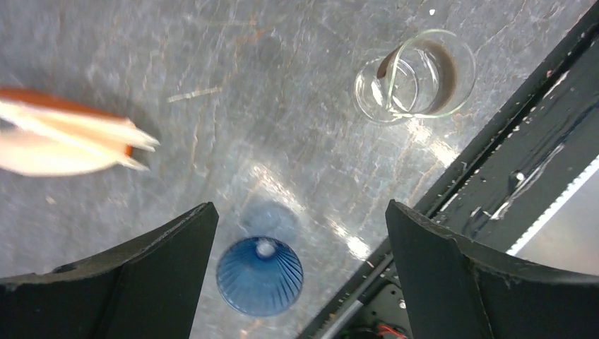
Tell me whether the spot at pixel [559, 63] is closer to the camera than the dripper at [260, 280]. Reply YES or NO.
NO

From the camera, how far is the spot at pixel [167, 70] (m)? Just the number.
0.370

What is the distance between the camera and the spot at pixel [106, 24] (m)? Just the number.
0.359

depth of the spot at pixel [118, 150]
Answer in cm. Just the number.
33.1

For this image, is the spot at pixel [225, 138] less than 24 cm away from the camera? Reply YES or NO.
NO

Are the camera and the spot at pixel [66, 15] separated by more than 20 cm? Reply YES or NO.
YES

